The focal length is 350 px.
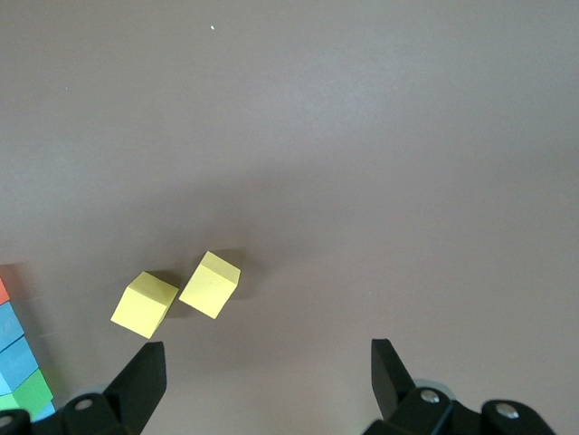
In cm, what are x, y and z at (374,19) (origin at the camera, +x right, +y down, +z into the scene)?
(11.4, -27.2, 47.3)

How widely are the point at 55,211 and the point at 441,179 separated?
0.58 meters

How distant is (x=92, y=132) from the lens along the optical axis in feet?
1.64

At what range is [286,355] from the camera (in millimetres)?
587

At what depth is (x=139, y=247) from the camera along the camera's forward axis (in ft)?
1.77

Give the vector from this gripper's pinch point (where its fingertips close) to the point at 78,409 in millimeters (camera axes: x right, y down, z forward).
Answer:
(-51, -5, -64)

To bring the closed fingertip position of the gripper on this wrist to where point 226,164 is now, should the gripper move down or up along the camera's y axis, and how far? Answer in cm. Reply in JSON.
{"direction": "up", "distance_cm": 14.0}

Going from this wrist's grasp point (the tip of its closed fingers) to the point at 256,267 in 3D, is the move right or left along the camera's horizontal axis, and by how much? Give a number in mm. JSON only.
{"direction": "left", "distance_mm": 44}

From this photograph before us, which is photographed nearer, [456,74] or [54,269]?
[456,74]

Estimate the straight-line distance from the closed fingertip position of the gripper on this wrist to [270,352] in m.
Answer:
0.45

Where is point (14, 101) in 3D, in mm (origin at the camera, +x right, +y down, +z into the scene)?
(-390, -164, 488)

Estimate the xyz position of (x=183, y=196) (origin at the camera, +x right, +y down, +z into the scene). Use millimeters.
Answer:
(-162, -34, 523)

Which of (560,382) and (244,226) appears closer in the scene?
(244,226)

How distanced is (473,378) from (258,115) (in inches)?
22.45

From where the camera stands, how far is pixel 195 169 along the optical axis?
514 millimetres

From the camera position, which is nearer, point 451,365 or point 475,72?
point 475,72

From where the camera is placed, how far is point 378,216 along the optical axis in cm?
53.6

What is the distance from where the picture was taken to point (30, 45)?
472 millimetres

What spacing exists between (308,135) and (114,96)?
0.918 feet

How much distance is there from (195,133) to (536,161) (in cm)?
50.8

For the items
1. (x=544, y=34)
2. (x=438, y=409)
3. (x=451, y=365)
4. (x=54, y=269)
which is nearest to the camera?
(x=438, y=409)

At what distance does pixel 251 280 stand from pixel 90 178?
0.28m

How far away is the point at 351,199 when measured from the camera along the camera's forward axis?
0.53 meters

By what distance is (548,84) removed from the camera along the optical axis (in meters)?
0.50

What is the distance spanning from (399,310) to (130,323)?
1.361 feet

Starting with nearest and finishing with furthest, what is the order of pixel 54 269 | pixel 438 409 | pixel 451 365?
pixel 438 409
pixel 54 269
pixel 451 365

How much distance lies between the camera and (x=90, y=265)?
544 mm
